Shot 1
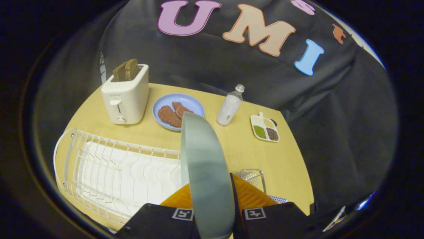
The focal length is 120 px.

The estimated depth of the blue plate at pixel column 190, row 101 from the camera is 55 centimeters.
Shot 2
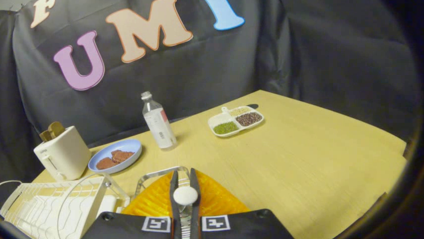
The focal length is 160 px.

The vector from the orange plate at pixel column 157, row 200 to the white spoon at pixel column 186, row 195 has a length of 2 centimeters.
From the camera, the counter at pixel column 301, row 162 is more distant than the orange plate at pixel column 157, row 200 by 17 centimeters.
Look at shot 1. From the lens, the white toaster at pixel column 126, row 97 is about 31 centimeters away.
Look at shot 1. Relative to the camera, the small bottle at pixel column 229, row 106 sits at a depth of 43 centimeters.
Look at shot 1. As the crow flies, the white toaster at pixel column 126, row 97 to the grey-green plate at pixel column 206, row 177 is 37 centimeters.
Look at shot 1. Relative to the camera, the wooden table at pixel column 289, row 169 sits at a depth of 43 centimeters.
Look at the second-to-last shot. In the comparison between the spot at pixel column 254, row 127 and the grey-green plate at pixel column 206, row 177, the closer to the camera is the grey-green plate at pixel column 206, row 177.
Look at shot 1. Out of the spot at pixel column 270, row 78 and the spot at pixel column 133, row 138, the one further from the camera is the spot at pixel column 270, row 78.
